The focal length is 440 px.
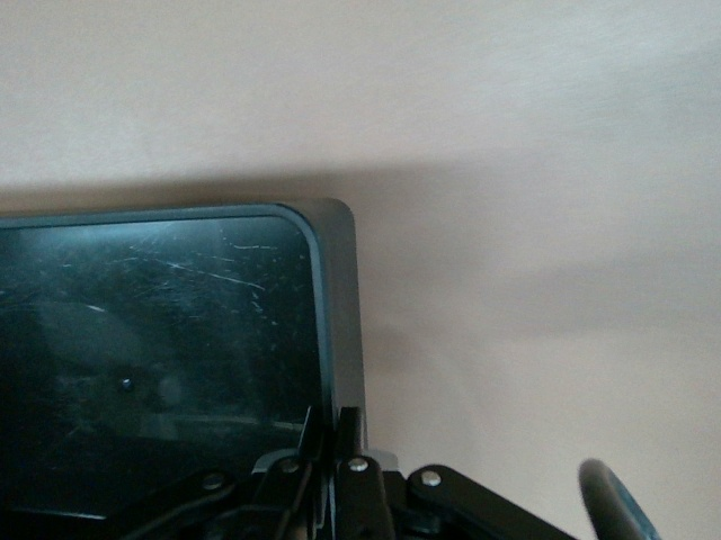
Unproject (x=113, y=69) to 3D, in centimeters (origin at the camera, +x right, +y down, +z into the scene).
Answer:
(-12.9, -10.5, 22.2)

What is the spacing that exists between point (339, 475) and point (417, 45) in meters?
0.19

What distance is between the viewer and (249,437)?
238 mm

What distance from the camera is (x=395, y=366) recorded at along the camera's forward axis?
256 millimetres

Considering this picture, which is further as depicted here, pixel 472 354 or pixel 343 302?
pixel 472 354

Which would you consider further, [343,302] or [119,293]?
[119,293]

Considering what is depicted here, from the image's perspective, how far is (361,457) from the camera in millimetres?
120

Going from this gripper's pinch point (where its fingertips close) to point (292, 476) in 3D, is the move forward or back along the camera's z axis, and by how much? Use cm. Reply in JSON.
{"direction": "back", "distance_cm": 5.1}

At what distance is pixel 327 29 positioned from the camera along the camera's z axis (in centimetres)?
20.7

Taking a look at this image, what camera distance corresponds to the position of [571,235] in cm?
22.2

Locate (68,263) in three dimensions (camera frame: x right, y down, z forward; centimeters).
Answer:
(-15.4, -0.4, 22.6)

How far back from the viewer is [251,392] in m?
0.23

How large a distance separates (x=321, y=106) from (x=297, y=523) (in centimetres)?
18.5

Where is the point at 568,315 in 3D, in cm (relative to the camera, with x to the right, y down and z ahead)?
(11.1, 2.4, 23.5)

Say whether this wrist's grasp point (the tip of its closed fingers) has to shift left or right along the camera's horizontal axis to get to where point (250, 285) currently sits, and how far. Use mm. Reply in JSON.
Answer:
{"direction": "left", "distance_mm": 44}

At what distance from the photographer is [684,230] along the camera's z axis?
21.4 centimetres

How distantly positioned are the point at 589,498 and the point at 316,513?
4.89 inches

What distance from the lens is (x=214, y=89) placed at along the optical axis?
0.22 metres

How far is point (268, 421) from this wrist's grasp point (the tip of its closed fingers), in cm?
8.3

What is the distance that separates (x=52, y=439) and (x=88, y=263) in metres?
0.12

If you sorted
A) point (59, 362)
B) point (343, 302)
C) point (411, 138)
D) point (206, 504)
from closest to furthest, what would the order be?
point (206, 504) < point (343, 302) < point (411, 138) < point (59, 362)

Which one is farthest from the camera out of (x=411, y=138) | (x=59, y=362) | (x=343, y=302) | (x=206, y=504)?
(x=59, y=362)

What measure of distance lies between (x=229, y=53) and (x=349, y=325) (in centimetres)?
15.0

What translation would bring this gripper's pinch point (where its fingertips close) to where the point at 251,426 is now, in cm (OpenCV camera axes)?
(-5.0, 2.5, 7.2)

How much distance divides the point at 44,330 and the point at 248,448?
0.427 ft

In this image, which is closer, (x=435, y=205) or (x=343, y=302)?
(x=343, y=302)

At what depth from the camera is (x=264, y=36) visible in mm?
212
